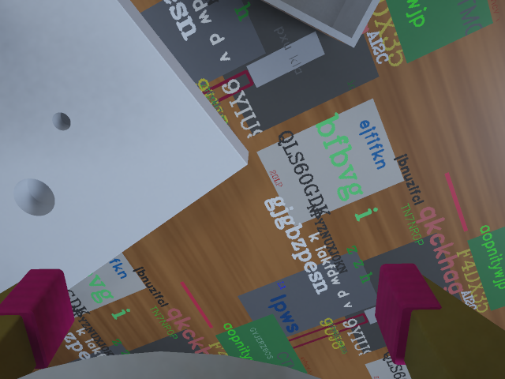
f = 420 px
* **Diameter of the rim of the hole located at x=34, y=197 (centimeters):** 2.0
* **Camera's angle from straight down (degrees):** 23
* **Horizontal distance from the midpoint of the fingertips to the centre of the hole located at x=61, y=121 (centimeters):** 8.2
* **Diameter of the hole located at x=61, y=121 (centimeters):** 0.8
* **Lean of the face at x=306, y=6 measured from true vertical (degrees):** 90
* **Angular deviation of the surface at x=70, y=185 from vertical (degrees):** 90
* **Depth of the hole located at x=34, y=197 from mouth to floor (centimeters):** 1.3
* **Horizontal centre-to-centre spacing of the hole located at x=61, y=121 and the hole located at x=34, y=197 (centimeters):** 4.2
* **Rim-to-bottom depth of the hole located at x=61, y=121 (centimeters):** 0.9
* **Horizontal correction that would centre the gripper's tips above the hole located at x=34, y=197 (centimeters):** 10.1
